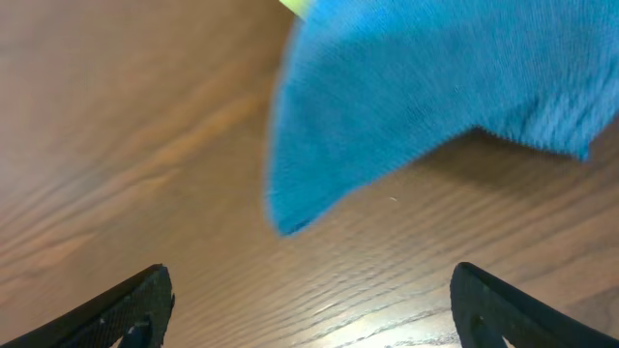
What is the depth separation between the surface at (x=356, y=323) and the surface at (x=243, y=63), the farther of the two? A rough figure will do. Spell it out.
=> Four centimetres
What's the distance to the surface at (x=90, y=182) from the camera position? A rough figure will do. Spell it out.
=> Twenty-seven centimetres
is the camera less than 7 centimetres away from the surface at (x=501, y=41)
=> No
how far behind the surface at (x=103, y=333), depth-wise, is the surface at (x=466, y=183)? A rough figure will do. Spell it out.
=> Ten centimetres
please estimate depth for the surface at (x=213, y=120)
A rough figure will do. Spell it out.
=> Twenty-three centimetres
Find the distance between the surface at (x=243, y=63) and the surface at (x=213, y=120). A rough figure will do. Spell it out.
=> Five centimetres
